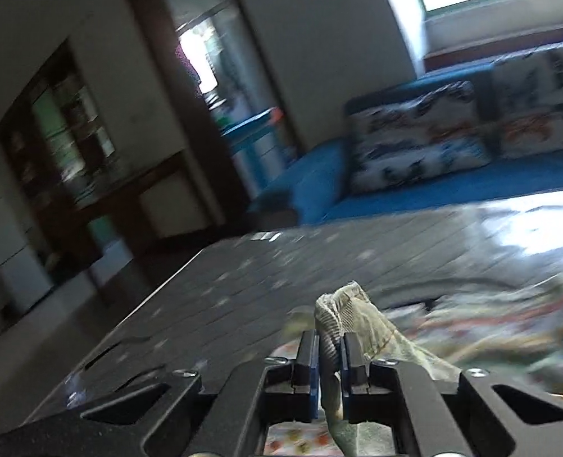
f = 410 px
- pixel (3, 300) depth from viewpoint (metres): 4.02
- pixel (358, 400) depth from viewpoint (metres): 0.09
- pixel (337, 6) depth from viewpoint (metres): 1.94
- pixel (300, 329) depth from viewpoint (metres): 0.47
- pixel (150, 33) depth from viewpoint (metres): 2.62
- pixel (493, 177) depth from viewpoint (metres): 1.44
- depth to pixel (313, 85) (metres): 2.23
